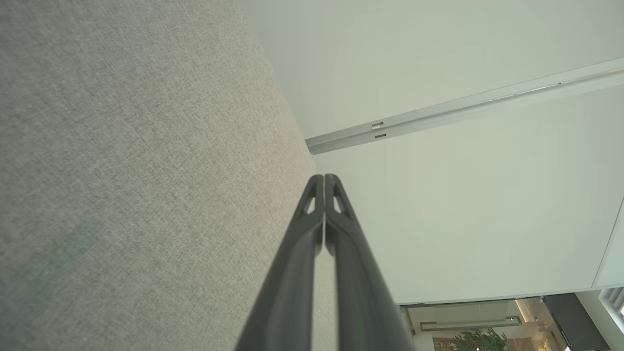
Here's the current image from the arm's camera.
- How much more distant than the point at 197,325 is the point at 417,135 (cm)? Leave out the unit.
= 58.1
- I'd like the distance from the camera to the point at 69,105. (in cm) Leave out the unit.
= 12.4
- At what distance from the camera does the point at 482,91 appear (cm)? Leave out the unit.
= 63.9
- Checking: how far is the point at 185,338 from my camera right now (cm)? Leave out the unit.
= 16.5
